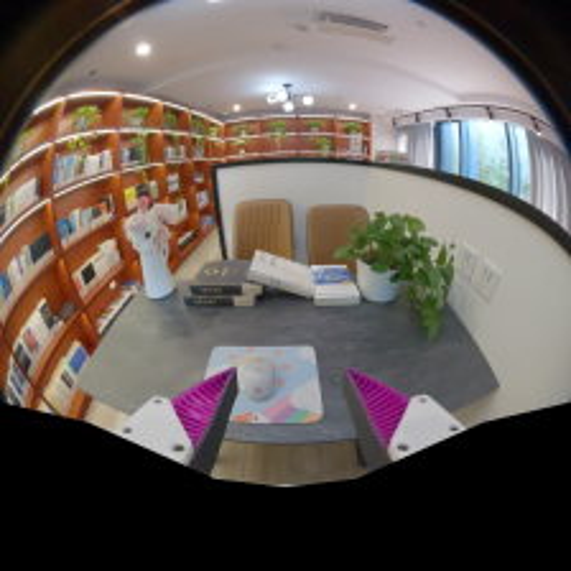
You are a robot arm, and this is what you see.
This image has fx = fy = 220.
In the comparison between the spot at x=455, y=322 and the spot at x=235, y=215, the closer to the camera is the spot at x=455, y=322.
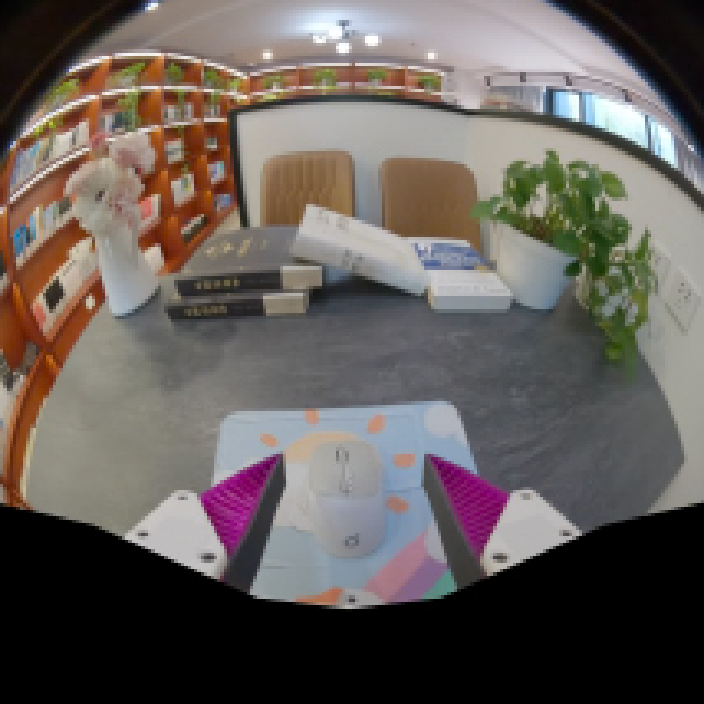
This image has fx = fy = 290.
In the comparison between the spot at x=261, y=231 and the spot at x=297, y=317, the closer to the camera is the spot at x=297, y=317.
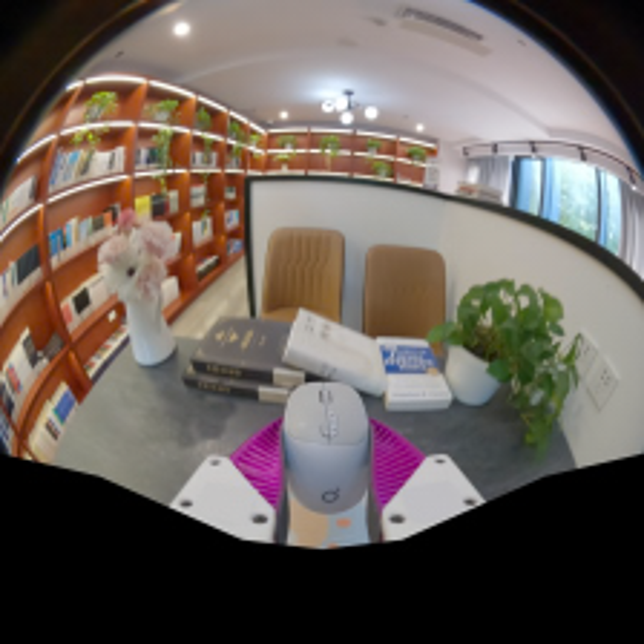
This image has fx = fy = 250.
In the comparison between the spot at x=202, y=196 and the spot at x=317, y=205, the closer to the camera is the spot at x=317, y=205.
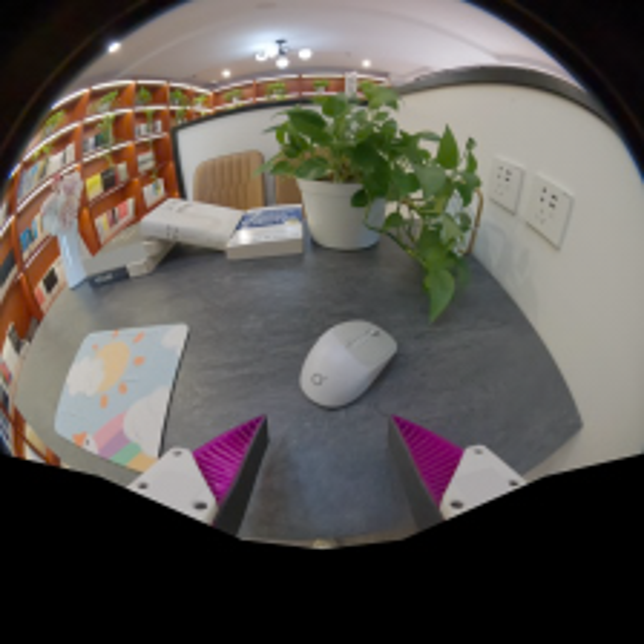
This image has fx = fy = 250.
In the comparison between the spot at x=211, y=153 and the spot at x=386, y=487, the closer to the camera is the spot at x=386, y=487.
